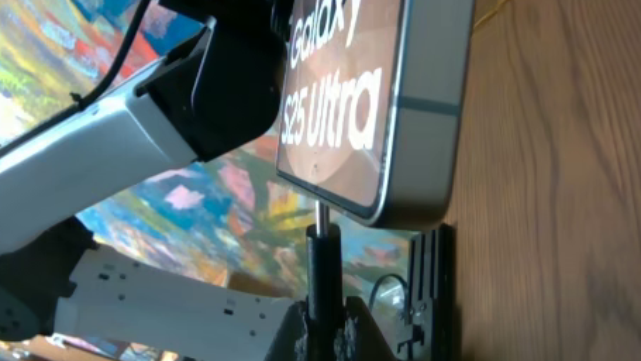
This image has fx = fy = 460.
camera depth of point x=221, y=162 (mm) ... 1172
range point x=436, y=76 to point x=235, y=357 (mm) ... 375
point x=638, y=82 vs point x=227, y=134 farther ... point x=638, y=82
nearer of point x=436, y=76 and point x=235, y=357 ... point x=436, y=76
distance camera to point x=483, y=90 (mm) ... 639
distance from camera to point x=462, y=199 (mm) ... 575
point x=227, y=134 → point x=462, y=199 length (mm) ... 404
